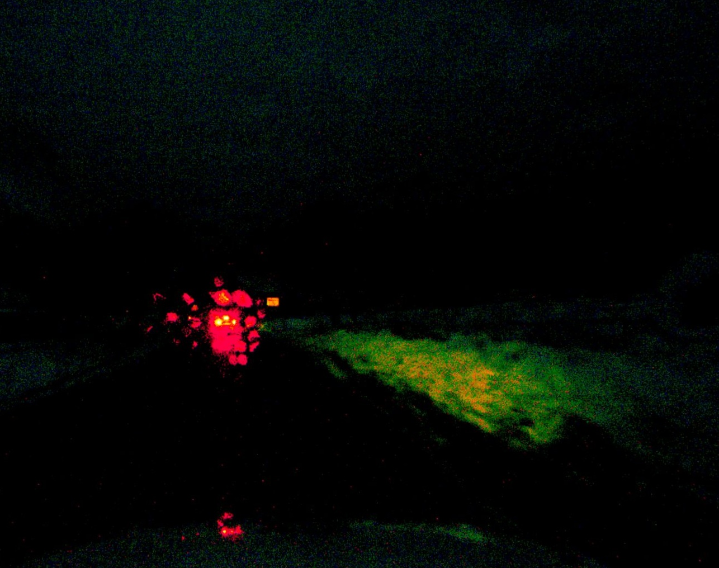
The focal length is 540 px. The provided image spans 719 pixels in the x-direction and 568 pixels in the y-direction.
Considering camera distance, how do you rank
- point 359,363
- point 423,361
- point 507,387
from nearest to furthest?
point 507,387, point 423,361, point 359,363

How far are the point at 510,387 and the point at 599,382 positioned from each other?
1.23 meters

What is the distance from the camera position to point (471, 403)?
23.5 ft

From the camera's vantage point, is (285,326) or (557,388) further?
(285,326)

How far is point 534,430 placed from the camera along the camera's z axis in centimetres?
546

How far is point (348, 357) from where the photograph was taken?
16039 mm

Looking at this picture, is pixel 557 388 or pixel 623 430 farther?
pixel 557 388

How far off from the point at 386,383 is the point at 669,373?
227 inches

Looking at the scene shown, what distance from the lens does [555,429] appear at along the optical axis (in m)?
5.30

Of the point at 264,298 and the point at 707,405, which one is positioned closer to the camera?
the point at 707,405

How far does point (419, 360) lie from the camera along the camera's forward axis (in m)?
11.3

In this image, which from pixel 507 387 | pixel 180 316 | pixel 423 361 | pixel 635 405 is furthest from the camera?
pixel 180 316

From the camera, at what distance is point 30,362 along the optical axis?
118ft

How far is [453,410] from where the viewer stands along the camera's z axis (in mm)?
7376

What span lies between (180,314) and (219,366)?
57313mm

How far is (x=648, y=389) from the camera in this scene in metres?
5.27

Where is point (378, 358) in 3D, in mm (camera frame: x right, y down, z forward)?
(463, 1867, 13852)

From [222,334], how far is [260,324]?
4400mm

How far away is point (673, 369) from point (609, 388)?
583mm

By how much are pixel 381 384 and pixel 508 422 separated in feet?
16.7

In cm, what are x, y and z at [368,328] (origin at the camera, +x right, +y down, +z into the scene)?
(37, 179, 2208)

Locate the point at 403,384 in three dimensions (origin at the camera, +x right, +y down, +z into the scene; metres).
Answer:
(0.80, 1.80, 9.91)

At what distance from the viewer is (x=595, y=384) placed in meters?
5.97
